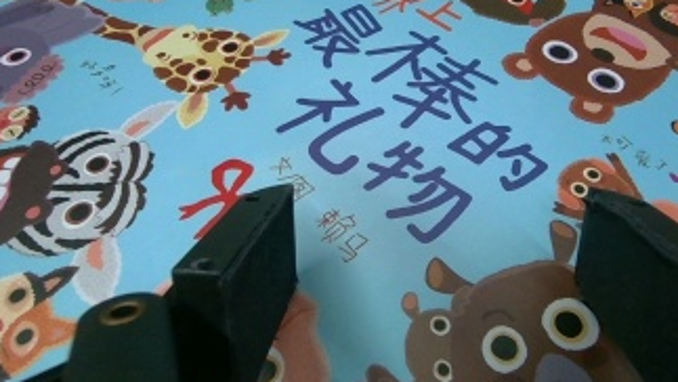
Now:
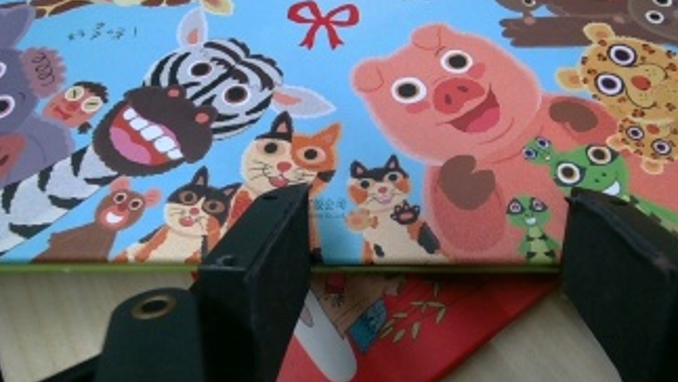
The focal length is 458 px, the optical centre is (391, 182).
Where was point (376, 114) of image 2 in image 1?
hidden
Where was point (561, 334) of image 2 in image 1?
out of view
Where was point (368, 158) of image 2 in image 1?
hidden
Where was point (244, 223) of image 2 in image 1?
on the gripper
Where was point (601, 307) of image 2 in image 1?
on the gripper
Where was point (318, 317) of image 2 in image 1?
out of view
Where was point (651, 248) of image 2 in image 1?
on the gripper
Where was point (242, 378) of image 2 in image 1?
on the gripper
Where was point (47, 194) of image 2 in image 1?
out of view
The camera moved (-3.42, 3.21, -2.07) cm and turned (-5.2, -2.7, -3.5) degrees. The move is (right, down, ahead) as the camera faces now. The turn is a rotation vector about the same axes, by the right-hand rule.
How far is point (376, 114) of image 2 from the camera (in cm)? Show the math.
In image 1: hidden, so can't triangulate
Depth ≈ 11.9 cm
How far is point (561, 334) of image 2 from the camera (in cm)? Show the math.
In image 1: out of view, so can't triangulate
Depth ≈ 12.9 cm
